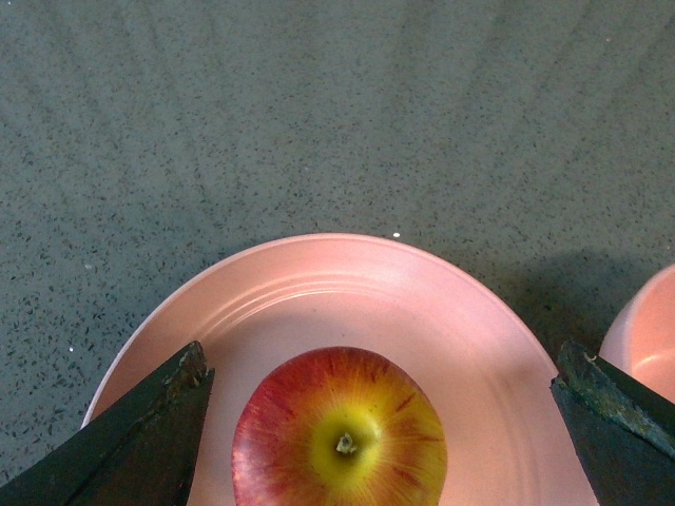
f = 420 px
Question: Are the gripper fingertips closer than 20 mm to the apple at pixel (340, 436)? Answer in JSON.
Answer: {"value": false}

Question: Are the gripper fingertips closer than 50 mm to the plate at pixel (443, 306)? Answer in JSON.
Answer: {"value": false}

